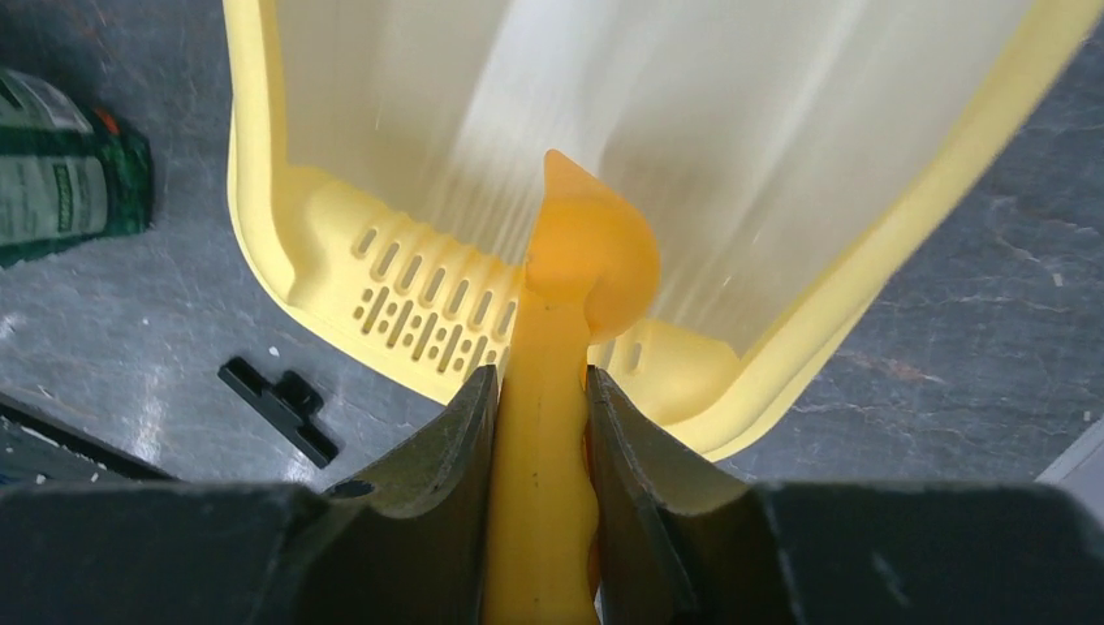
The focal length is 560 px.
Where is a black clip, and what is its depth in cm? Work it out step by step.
Location: (285, 400)
Edges: (237, 356), (336, 447)
Apparent span = sqrt((336 - 237)^2 + (447 - 356)^2) = 134 px
Actual span ≈ 9.4 cm
Depth = focal length * actual span / apparent span = 560 * 9.4 / 134 = 39.3 cm
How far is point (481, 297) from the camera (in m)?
0.26
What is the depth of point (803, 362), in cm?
22.0
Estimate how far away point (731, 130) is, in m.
0.29
